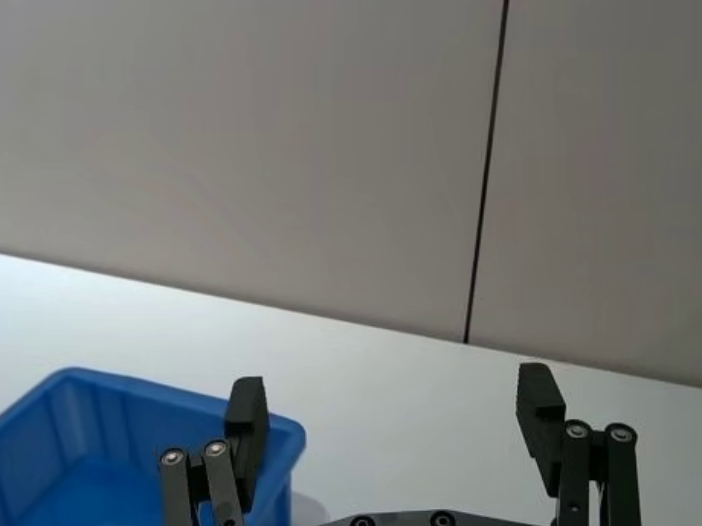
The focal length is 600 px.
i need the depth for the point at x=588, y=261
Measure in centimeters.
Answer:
approximately 50.6 centimeters
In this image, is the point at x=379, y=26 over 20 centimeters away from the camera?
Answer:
yes
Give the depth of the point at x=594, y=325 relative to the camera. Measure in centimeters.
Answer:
approximately 52.9 centimeters
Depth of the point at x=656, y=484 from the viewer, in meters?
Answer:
approximately 0.418 meters
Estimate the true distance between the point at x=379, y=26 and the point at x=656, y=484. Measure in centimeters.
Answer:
approximately 40.2 centimeters
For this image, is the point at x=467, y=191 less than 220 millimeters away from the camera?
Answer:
no
